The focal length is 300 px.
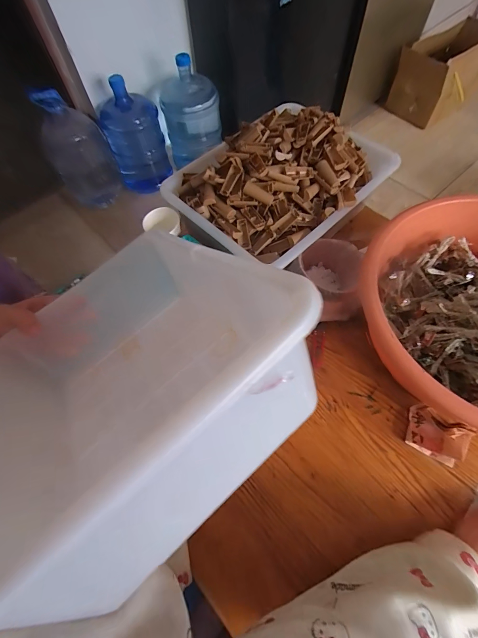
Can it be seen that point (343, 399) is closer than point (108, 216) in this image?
Yes

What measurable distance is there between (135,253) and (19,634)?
1.121ft

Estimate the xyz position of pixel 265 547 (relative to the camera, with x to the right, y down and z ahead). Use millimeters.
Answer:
(36, 305, 395)

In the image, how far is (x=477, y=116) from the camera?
5.071ft

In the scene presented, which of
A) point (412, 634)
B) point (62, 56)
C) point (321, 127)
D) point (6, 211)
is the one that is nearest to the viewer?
point (412, 634)

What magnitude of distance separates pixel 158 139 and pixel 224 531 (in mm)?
1453

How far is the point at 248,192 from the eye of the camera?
1.603 feet

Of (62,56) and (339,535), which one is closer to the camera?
(339,535)

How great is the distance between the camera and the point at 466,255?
490 mm

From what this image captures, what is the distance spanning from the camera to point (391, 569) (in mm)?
333

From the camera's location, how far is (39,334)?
0.367m

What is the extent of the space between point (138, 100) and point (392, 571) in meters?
1.588

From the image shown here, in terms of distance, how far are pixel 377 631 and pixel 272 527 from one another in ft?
0.530

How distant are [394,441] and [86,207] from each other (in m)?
1.648

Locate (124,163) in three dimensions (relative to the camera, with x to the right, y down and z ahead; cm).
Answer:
(-54.2, -73.3, 142.0)

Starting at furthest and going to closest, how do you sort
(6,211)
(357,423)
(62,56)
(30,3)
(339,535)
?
(6,211) → (62,56) → (30,3) → (357,423) → (339,535)

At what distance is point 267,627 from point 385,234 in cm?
47.7

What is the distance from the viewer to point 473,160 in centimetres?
153.5

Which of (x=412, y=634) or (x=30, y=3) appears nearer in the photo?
(x=412, y=634)

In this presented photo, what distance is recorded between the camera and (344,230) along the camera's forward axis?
643 mm

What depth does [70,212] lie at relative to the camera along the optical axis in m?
1.339

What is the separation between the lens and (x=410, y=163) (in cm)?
149.1

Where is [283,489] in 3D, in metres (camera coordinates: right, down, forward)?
(0.063, 0.241, 0.420)
